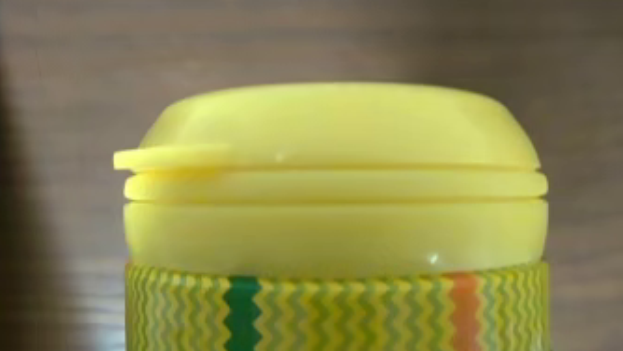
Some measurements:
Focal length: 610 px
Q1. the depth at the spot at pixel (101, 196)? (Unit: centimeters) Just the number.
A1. 20.1

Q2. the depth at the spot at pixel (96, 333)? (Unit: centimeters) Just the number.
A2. 20.5

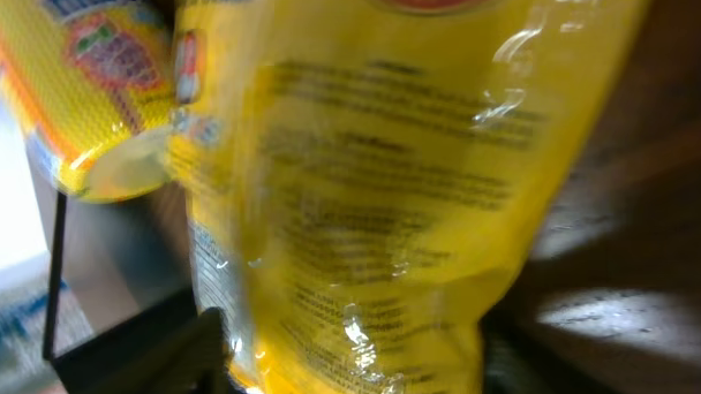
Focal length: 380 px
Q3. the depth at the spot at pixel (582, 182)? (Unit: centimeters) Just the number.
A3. 6.5

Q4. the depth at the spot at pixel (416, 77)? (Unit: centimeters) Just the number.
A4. 5.4

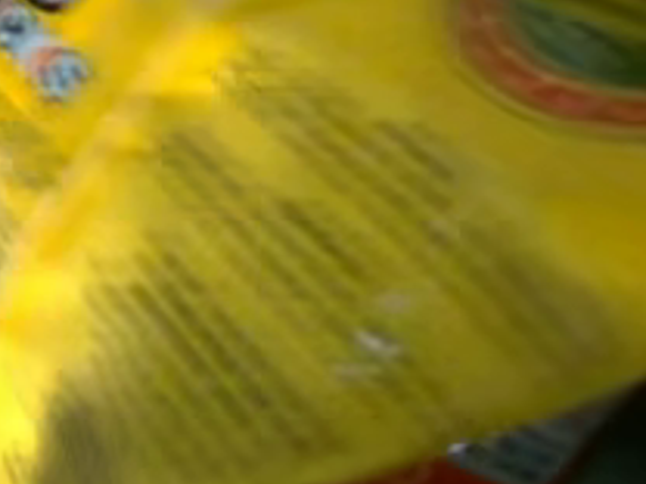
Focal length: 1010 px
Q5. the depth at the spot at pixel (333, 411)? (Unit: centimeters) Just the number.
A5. 8.1

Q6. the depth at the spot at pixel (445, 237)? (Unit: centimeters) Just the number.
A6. 8.5

